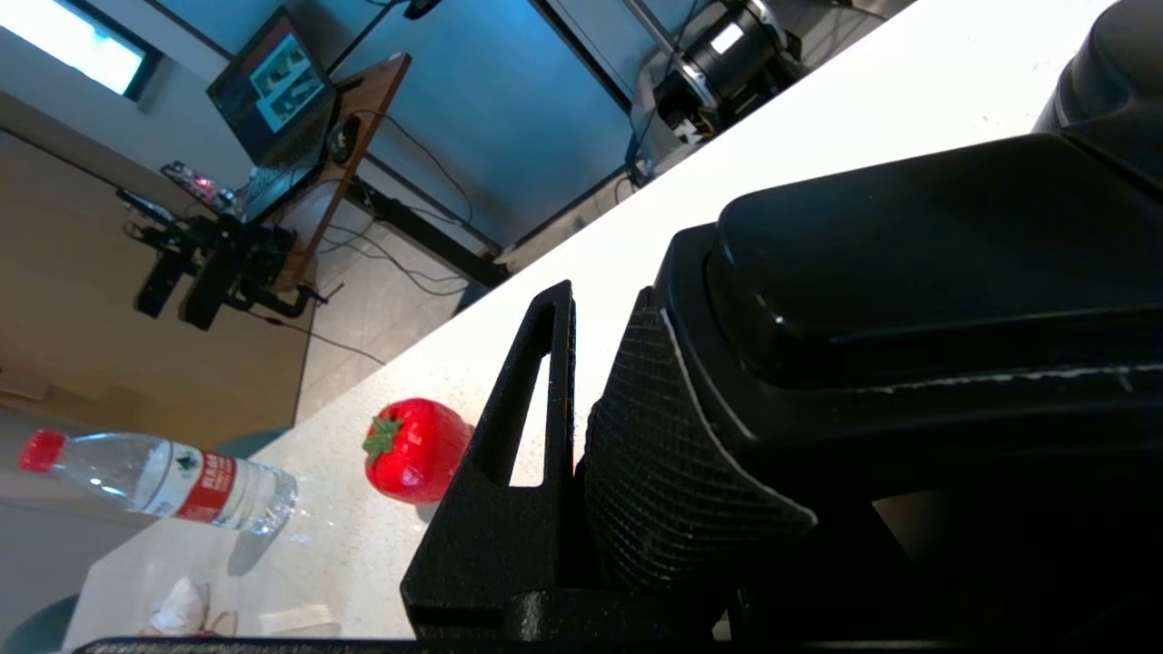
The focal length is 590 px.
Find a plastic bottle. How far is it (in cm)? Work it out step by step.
Pixel: (167, 480)
Edge pixels: (151, 514), (164, 440)
Span in the image = sqrt((164 - 151)^2 + (514 - 440)^2) = 75 px
Actual span: about 6.4 cm
Distance from the camera = focal length * actual span / span in the image = 590 * 6.4 / 75 = 50.3 cm
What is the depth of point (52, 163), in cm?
213.5
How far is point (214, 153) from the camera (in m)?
2.84
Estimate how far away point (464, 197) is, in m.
1.84
